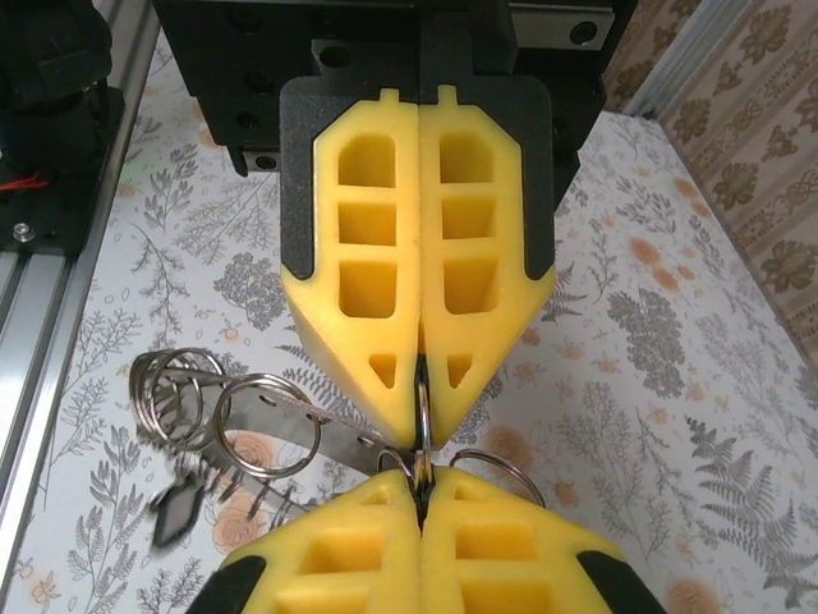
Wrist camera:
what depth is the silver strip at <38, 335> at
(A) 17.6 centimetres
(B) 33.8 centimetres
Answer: (B) 33.8 centimetres
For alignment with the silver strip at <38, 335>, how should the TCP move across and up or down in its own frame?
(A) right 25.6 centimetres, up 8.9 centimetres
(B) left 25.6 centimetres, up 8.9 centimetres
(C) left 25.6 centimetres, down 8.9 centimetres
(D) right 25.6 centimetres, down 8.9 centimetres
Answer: (C) left 25.6 centimetres, down 8.9 centimetres
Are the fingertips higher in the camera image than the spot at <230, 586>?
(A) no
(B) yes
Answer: (B) yes
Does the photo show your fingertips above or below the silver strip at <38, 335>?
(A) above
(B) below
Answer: (B) below
